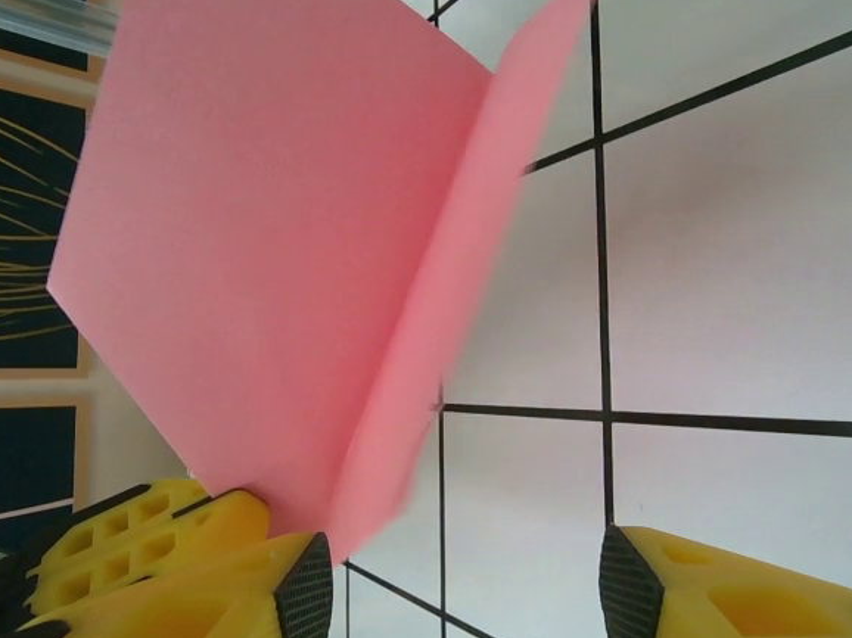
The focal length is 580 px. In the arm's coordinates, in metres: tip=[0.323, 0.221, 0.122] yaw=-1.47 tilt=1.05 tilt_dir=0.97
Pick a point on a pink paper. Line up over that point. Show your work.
Pink paper: pixel (301, 168)
Going straight down, the gripper lands at: (786, 496)
Gap right in the image ≈ -0.058 m
Gap up in the image ≈ 0.086 m
Image right, in the arm's axes = (cos(yaw), sin(yaw)) = (cos(-1.47), sin(-1.47)) = (0.101, -0.995)
Image up, in the arm's axes = (-sin(yaw), cos(yaw)) = (0.995, 0.101)
Move = gap right × image right + gap up × image up = -0.058 × (0.101, -0.995) + 0.086 × (0.995, 0.101) = (0.080, 0.066) m
Target = tip + move = (0.323, 0.221) + (0.080, 0.066) = (0.403, 0.287) m
Length of the move = √(0.080² + 0.066²) = 0.104 m
Lined up before moving (within 0.02 m)? 0.104 ≥ 0.02, so no
